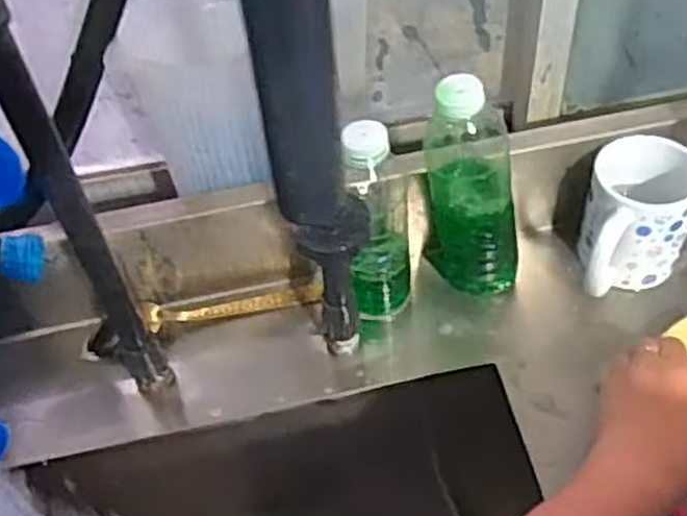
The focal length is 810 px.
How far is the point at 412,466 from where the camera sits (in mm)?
901

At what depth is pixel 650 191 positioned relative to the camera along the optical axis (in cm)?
65.1

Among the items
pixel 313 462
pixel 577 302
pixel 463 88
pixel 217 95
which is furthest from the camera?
pixel 313 462

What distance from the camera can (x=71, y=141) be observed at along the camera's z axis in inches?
23.23

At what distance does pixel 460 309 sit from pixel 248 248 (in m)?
0.187

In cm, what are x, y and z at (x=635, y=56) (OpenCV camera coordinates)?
(25.8, -17.7, 70.8)

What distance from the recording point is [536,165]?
26.67 inches

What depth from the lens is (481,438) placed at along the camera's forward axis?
0.897 metres

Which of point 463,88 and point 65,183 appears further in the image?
point 463,88

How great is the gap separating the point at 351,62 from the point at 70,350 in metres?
0.347

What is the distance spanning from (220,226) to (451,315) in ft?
0.689

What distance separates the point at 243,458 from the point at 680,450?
50.5cm

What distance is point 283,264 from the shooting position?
0.690 m

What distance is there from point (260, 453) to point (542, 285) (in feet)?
1.203

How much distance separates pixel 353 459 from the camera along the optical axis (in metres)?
0.896

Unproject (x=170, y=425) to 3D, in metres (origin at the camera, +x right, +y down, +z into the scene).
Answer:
(-0.138, 0.134, 0.657)

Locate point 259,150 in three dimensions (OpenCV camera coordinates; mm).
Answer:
(-63, -81, 616)

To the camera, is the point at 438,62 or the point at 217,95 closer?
the point at 217,95

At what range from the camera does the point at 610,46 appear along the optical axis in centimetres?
69.6

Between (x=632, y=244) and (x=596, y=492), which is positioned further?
(x=632, y=244)

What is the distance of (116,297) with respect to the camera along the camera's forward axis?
55.2 cm

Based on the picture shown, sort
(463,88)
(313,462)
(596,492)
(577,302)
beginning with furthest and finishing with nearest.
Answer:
(313,462) > (577,302) > (463,88) > (596,492)

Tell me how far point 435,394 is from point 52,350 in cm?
41.0
